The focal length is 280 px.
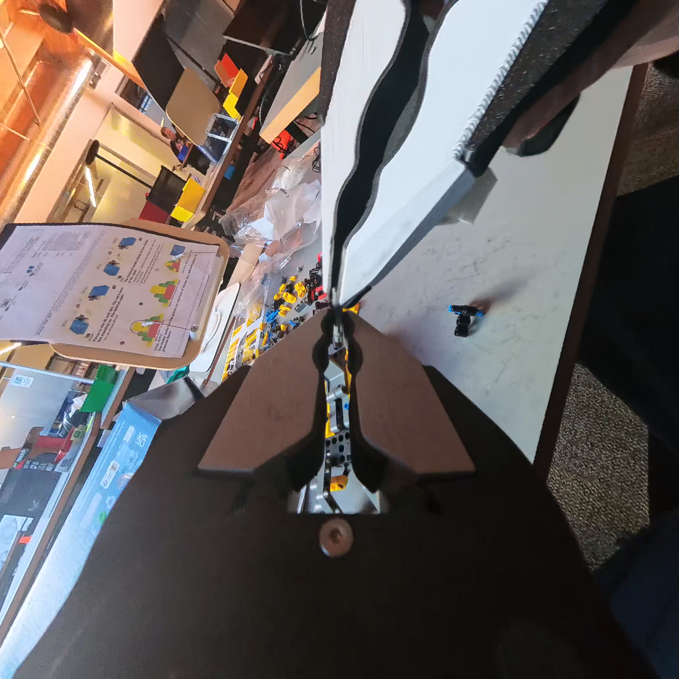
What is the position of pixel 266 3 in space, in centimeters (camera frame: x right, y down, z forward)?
(-19.3, -89.3, 75.7)

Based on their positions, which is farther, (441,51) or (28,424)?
(28,424)

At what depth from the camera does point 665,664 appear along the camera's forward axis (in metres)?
0.155

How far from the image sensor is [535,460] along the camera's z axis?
0.526 feet

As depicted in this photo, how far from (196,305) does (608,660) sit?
627 millimetres

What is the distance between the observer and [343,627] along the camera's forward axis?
41 millimetres

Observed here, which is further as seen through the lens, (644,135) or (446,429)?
(644,135)

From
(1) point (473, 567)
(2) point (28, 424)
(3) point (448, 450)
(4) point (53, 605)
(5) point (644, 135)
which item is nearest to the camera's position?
(1) point (473, 567)

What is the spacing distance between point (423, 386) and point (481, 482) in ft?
0.100

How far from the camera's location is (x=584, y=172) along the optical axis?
0.639 feet

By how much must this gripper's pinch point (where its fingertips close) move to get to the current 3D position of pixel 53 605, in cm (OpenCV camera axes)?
(-26.6, 26.3, 11.3)

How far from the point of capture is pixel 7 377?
4266 mm

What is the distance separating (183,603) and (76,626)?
0.056 feet

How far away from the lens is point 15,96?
4.234m

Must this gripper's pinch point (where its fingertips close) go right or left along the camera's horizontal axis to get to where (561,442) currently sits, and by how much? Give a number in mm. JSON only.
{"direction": "right", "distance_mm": 530}

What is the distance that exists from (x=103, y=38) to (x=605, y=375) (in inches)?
311.73

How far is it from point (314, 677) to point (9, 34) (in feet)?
24.959

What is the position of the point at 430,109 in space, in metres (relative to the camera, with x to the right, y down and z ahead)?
(0.026, -0.066, 0.082)

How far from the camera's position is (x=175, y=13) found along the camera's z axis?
185.14 inches

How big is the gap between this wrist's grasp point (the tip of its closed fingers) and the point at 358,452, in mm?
91

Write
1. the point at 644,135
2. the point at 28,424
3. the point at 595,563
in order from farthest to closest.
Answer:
the point at 28,424
the point at 644,135
the point at 595,563

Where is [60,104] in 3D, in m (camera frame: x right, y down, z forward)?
(-4.622, -3.889, 4.722)

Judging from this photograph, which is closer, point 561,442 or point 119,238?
point 119,238

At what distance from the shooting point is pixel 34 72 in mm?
4524

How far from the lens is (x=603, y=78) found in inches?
8.20

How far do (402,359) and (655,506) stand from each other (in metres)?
0.382

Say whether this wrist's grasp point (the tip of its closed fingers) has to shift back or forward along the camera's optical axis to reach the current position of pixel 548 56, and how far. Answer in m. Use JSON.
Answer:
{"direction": "back", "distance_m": 0.087}
